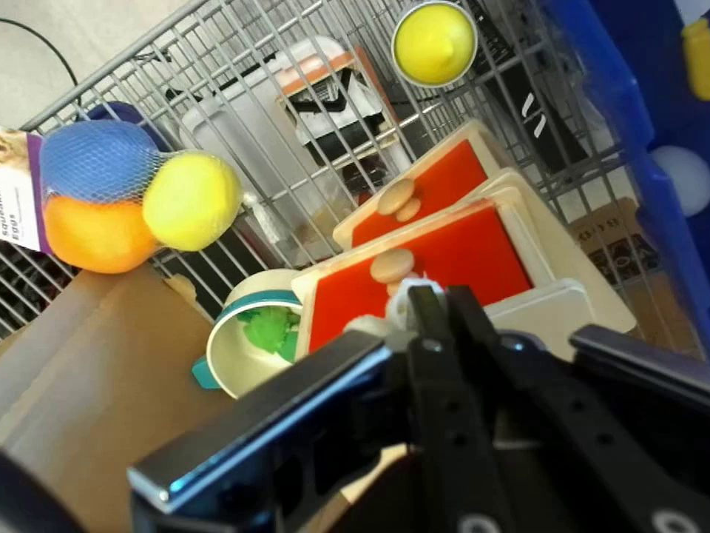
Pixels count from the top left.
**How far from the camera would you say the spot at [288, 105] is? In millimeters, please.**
about 736 millimeters

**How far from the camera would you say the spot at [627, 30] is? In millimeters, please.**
about 354 millimeters

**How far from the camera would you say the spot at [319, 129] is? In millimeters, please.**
about 771 millimeters

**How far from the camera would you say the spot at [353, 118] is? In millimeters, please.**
about 751 millimeters

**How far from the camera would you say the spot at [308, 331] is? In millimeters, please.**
about 300 millimeters

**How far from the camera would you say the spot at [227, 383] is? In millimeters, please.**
about 471 millimeters

